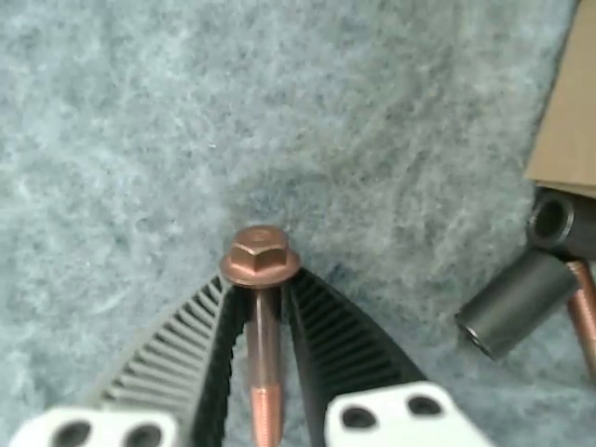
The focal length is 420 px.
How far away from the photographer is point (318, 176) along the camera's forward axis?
0.385 ft

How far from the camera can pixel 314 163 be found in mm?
117

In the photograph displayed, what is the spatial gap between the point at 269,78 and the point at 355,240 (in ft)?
0.166

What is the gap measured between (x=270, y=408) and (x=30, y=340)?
74mm

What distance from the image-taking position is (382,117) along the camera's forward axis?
0.115 meters

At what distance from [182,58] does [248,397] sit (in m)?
0.098

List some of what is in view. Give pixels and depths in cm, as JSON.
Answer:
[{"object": "grey carpet", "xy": [141, 112], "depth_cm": 11.3}, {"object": "copper bolt", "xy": [584, 318], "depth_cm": 12.7}, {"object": "copper-coloured bolt", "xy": [263, 349], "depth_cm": 11.6}]

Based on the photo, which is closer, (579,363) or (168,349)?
(168,349)

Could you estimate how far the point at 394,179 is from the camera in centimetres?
11.8

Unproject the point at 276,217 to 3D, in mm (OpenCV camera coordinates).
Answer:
(-6, -3, 119)

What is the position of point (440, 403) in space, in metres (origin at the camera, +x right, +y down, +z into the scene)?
(0.025, 0.031, 0.075)

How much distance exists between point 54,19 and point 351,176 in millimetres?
87

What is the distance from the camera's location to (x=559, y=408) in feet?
0.444

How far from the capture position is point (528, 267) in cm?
11.7

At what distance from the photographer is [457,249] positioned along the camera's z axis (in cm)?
12.3

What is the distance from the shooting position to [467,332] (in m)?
0.123
